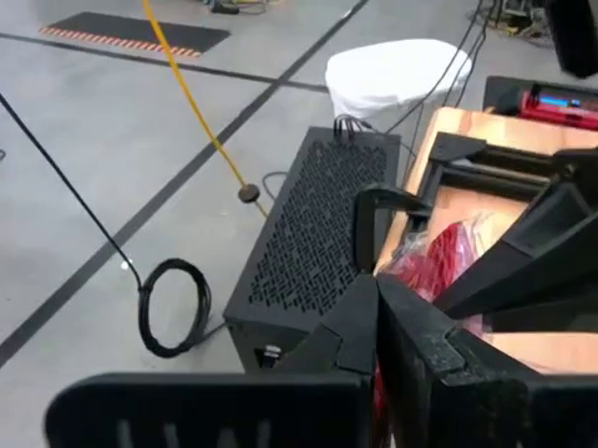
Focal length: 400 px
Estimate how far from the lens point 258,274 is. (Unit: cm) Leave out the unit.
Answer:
72.8
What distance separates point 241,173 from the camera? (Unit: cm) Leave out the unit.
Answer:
188.1
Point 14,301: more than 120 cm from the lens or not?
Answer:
Yes
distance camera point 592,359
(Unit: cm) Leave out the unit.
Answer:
28.4
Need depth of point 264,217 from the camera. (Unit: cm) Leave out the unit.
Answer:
167.1
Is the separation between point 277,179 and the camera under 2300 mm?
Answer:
Yes
